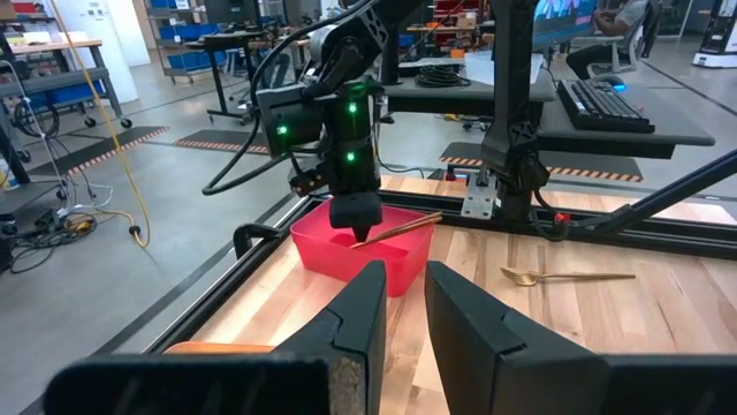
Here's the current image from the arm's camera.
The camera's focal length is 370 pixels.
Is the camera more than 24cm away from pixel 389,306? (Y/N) Y.
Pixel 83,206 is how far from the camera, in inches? Around 102.9in.
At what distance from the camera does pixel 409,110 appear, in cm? Depth: 100.9cm.
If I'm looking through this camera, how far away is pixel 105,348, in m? Maybe 1.533m.
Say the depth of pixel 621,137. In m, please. It's roughly 0.831m from the lens.
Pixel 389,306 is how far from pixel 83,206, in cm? roughly 296.7cm
